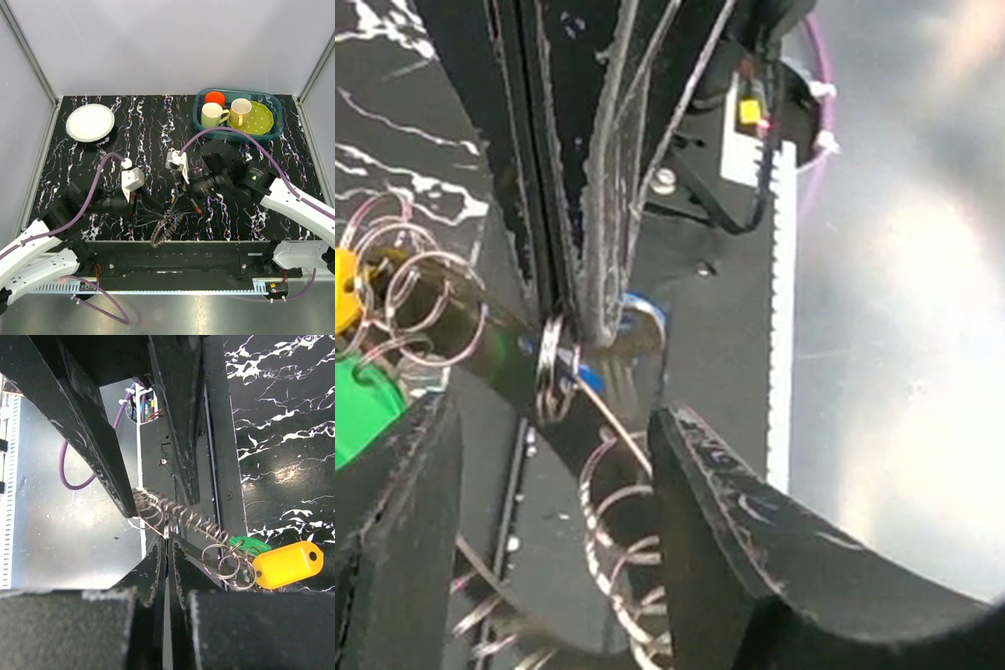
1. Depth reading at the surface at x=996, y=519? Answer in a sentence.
Seen from the camera, the surface at x=996, y=519 lies at a depth of 50.7cm.
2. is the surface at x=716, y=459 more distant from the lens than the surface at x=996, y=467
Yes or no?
no
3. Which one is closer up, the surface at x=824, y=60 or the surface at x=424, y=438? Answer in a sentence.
Comparing the surface at x=824, y=60 and the surface at x=424, y=438, the smaller distance from the camera belongs to the surface at x=424, y=438.
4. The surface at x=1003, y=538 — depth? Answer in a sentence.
The estimated depth of the surface at x=1003, y=538 from the camera is 50.3cm.
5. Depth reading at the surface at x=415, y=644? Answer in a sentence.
From the viewpoint of this photo, the surface at x=415, y=644 is 10.4cm away.
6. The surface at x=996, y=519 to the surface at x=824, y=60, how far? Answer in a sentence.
The 3D distance between the surface at x=996, y=519 and the surface at x=824, y=60 comes to 29.4cm.
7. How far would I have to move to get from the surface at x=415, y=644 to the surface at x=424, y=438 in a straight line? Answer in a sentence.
The distance from the surface at x=415, y=644 to the surface at x=424, y=438 is 2.5cm.
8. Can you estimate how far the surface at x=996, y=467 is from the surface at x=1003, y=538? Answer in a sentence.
The distance of the surface at x=1003, y=538 from the surface at x=996, y=467 is about 3.9cm.
